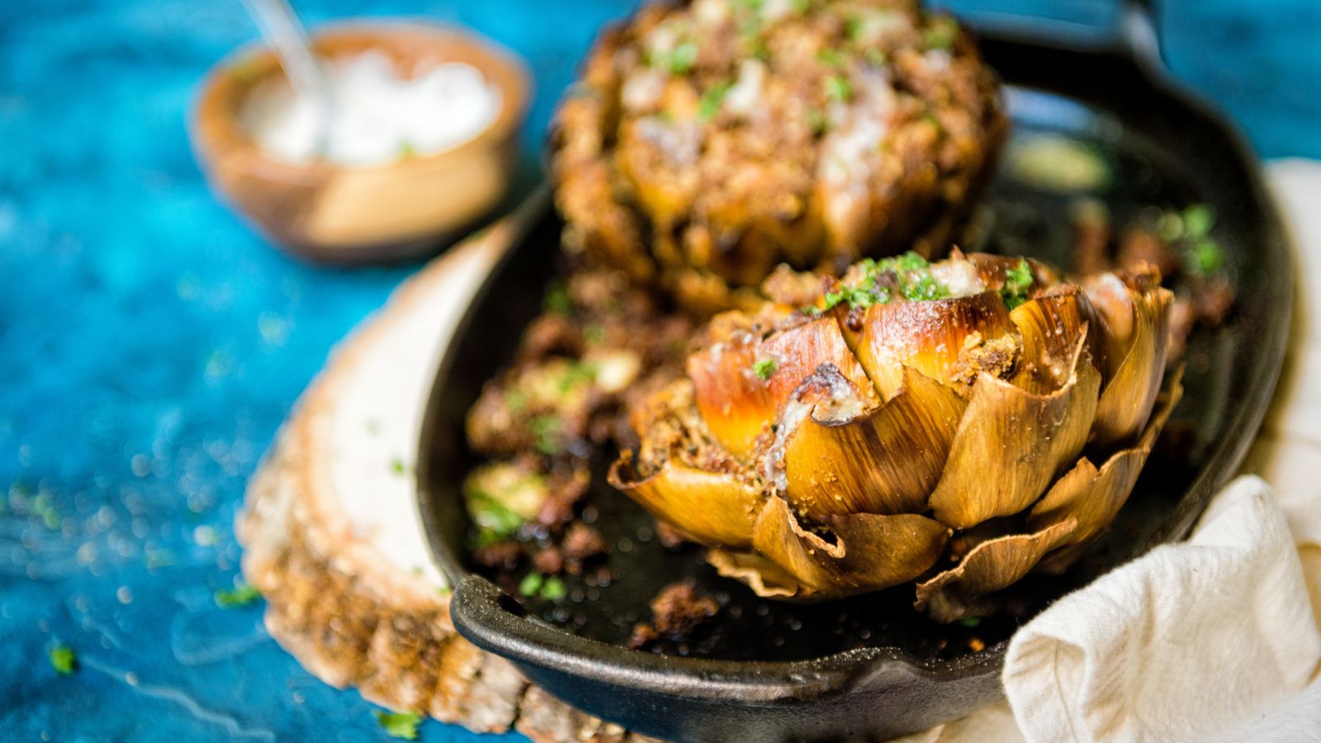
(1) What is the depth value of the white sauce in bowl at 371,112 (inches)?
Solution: around 19.4 inches
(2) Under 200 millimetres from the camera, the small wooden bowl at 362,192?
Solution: no
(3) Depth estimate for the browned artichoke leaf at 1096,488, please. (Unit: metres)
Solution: around 0.292 metres
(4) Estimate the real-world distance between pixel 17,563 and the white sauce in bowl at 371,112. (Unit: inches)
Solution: around 6.6 inches
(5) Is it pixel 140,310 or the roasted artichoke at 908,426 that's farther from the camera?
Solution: pixel 140,310
